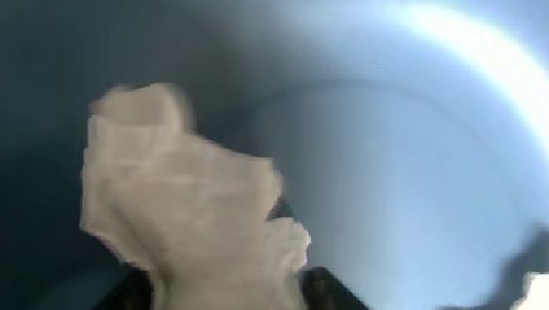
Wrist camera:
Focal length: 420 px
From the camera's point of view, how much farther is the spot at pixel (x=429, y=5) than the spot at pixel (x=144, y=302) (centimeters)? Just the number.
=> 2.2
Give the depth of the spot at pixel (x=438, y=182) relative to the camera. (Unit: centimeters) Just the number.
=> 12.3
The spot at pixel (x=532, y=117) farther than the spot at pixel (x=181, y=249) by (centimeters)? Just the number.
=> 4.1
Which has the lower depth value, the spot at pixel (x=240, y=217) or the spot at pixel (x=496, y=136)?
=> spot at pixel (x=240, y=217)
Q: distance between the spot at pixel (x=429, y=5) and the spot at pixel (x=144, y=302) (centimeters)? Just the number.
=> 9.7
